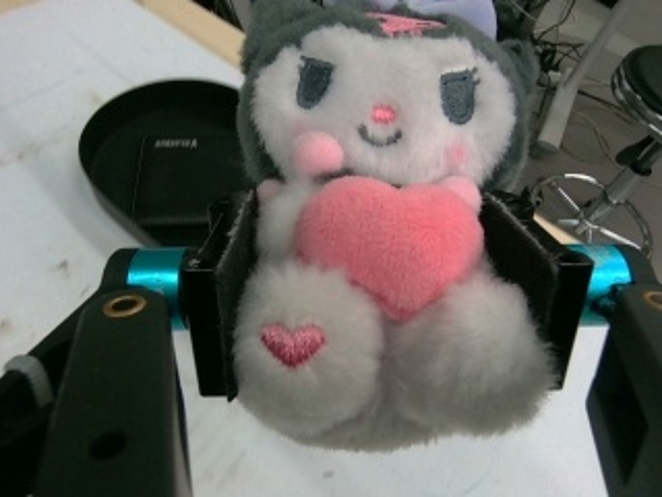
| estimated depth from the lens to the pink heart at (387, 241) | 8.3 centimeters |
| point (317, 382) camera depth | 8.0 centimeters |
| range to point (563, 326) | 8.3 centimeters |
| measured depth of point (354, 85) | 10.0 centimeters |
